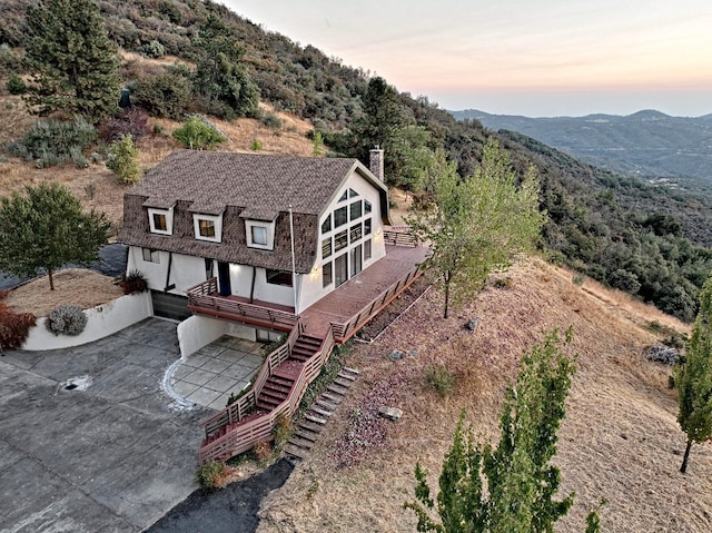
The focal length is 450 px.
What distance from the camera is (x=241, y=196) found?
71.4 feet

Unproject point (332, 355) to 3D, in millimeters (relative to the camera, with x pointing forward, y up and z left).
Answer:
(19078, -3746, 1007)

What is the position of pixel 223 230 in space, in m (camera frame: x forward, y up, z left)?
(21.36, 1.68, 6.26)

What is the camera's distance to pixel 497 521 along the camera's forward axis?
6910 millimetres

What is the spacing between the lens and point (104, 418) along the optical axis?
16.9 metres

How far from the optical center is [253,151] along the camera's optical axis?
4656cm

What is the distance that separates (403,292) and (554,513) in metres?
17.3

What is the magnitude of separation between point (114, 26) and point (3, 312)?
2120 inches

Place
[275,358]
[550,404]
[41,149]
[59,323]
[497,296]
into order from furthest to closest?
[41,149], [497,296], [59,323], [275,358], [550,404]

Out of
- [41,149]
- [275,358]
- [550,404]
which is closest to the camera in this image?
[550,404]

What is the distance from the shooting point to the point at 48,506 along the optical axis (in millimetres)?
13219

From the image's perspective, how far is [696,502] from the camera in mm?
14875

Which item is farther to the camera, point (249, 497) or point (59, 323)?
point (59, 323)

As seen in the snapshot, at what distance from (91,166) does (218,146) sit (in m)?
11.6

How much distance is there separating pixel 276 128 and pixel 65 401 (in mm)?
44275

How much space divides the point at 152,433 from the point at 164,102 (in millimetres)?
42919

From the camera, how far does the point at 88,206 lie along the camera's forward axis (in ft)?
116

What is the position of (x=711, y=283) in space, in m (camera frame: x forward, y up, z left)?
(14.93, -0.55, -11.71)

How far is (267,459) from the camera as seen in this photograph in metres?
15.4

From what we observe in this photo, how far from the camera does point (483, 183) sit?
2228 centimetres

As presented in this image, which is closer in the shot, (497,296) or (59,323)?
(59,323)

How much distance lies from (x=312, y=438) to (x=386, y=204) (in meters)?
14.2

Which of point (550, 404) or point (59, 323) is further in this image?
point (59, 323)
